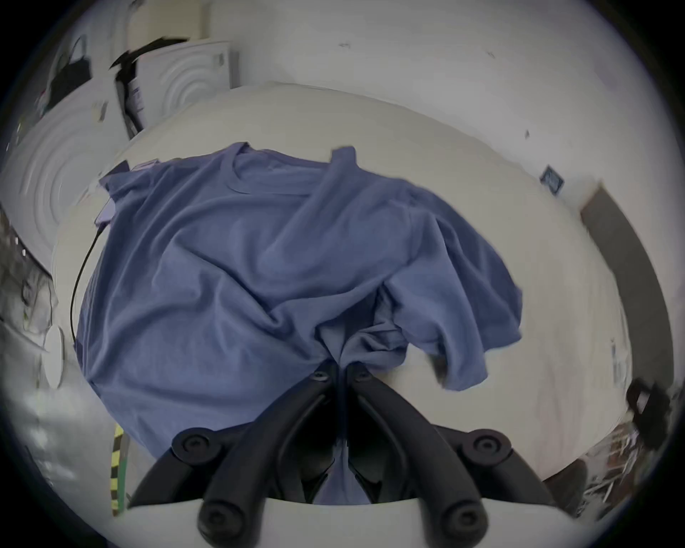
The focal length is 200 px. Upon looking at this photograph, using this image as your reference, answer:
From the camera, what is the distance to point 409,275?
15.8cm

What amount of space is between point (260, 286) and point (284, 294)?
2.0cm

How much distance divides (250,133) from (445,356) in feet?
1.413

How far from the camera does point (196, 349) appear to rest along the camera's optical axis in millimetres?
124

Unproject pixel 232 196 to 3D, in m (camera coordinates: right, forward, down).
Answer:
(-0.113, 0.178, -0.080)

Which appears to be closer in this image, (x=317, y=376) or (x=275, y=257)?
(x=317, y=376)

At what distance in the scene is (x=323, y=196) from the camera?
178 mm

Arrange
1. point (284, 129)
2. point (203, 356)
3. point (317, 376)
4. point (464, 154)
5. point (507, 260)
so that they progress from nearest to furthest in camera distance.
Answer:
point (317, 376)
point (203, 356)
point (507, 260)
point (284, 129)
point (464, 154)

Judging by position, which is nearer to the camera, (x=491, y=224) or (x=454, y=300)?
(x=454, y=300)

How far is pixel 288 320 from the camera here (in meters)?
0.137

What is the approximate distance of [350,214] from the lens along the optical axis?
0.179 m

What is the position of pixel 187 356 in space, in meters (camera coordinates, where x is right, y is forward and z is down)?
(-0.122, 0.120, 0.064)

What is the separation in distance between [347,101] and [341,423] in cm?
74.4

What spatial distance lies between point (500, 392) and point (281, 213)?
10.97 inches

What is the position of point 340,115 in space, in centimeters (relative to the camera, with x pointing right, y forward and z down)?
(-0.5, 38.2, -37.5)

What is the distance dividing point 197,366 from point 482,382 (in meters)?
0.245

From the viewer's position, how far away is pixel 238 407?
0.112 meters

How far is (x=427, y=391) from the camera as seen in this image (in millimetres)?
137

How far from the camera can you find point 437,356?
0.483ft

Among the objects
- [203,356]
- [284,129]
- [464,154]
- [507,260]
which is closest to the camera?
[203,356]

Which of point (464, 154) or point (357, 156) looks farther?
point (464, 154)

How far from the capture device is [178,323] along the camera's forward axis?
0.424ft

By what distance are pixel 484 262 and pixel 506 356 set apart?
106 mm
